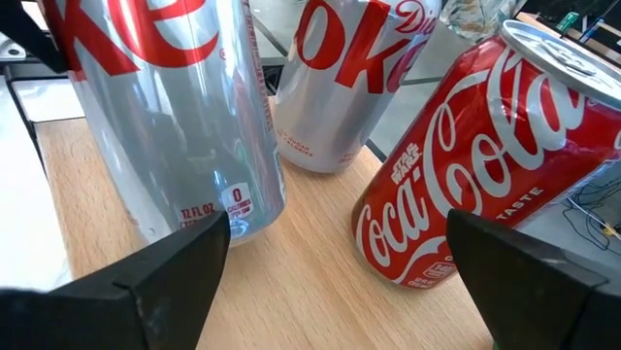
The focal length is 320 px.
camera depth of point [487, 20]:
134.3 inches
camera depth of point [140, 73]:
3.6 inches
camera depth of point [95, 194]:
6.0 inches
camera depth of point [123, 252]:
5.4 inches
